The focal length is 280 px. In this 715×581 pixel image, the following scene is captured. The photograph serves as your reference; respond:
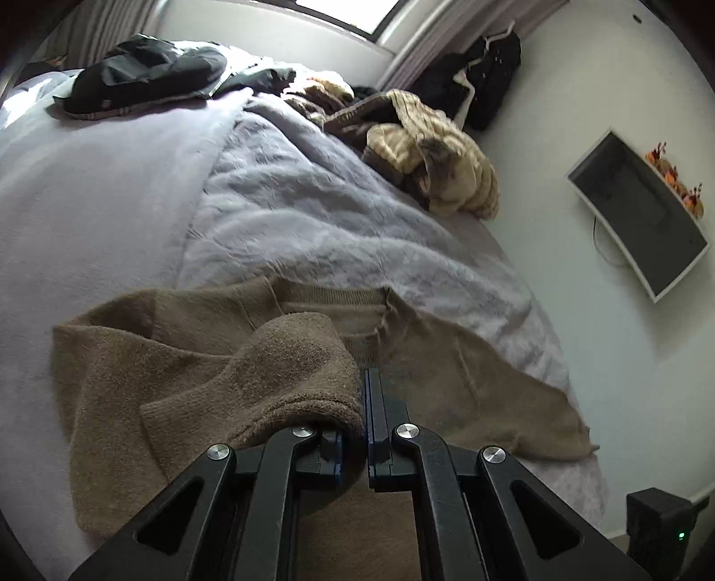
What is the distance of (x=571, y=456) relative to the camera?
0.345 m

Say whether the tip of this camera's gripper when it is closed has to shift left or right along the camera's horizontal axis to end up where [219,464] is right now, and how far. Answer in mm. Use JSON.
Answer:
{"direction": "left", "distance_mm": 38}

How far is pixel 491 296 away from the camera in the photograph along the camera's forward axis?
45.7 cm

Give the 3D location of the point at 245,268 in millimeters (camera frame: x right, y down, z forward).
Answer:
(-113, -34, 255)

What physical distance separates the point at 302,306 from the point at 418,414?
6.42 inches

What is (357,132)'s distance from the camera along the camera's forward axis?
56.3 centimetres

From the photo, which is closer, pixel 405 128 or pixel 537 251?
pixel 405 128

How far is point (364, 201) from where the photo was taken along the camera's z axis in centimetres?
43.1

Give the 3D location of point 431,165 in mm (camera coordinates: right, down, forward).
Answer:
(143, -274, 488)

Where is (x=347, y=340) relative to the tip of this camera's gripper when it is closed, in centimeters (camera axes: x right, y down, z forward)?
(-1.2, 0.2, 13.8)

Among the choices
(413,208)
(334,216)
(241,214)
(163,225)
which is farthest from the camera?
(413,208)

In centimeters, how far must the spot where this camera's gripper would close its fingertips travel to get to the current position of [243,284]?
16.4

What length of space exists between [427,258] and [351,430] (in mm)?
364

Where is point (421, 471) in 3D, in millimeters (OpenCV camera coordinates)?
(16, 44, 61)

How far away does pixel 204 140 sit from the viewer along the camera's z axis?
34.2 cm

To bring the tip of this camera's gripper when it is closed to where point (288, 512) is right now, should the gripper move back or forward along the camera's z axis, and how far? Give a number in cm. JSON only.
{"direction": "back", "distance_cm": 8.3}

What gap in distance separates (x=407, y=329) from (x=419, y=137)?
0.416 meters

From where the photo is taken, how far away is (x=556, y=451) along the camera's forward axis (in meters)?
0.332

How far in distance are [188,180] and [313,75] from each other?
0.709 metres

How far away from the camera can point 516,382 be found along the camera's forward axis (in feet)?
1.248

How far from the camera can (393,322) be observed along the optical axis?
31.6 cm

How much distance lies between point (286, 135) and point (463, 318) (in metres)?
0.474

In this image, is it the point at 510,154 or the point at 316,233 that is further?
the point at 510,154

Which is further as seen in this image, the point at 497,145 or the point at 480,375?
the point at 497,145

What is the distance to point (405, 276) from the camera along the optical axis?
37.1 cm

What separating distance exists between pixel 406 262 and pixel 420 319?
3.56 inches

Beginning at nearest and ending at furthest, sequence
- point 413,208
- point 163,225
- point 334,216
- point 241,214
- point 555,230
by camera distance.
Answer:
1. point 163,225
2. point 241,214
3. point 334,216
4. point 413,208
5. point 555,230
